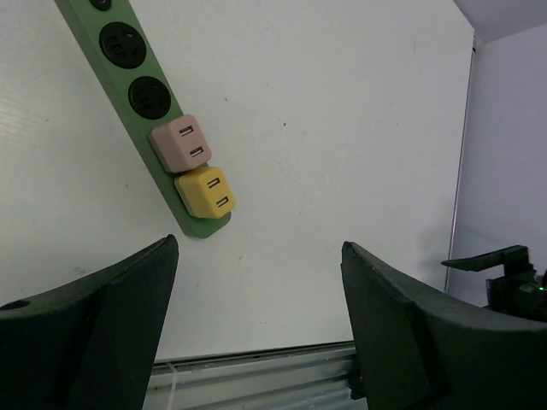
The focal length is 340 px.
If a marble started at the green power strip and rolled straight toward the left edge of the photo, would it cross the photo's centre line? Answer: no
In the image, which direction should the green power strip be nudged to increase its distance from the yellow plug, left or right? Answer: left
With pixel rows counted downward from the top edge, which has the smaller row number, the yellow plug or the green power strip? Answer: the green power strip
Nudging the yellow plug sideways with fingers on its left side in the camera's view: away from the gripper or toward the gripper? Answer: toward the gripper
